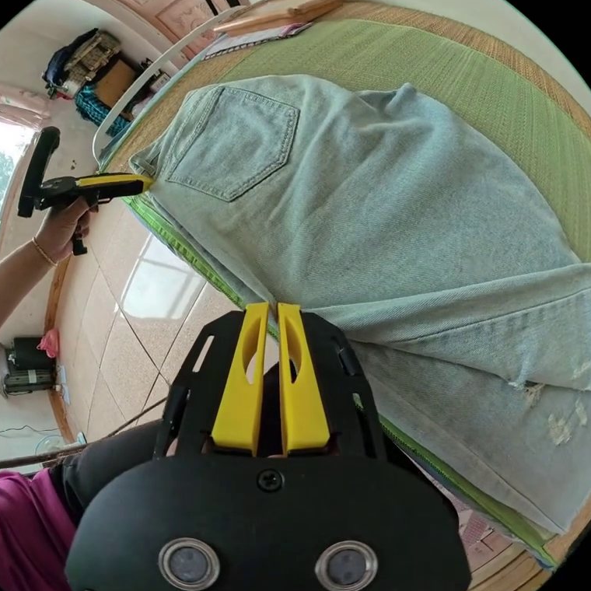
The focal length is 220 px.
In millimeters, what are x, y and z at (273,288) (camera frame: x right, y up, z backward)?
(-22, 7, -216)

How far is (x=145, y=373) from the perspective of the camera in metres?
0.99

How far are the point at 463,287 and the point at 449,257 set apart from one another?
2.8cm

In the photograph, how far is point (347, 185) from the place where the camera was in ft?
0.67

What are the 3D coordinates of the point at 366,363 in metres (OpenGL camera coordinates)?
(0.063, -0.058, -0.180)

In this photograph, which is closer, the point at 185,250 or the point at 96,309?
the point at 185,250

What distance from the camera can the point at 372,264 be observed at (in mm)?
187

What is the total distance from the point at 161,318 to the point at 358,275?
1.11 metres

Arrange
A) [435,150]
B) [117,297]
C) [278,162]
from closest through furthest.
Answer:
1. [435,150]
2. [278,162]
3. [117,297]

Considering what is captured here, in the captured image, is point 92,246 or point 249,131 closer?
point 249,131

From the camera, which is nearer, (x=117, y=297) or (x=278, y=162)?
(x=278, y=162)

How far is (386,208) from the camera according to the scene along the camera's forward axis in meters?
0.19

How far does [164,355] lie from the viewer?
95.3 centimetres

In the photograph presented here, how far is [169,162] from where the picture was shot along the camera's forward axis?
0.941 feet

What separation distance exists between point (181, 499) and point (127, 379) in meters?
1.52

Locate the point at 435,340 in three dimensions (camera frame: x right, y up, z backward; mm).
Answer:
(114, -34, -156)

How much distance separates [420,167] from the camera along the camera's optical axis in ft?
0.58

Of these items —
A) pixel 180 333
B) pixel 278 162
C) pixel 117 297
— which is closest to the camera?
pixel 278 162

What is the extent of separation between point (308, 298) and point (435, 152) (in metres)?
0.20

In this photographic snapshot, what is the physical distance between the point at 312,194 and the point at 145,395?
1.34 metres

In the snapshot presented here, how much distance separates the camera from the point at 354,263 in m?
0.19

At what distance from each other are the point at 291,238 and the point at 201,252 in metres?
0.11

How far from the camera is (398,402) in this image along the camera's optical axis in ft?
0.54
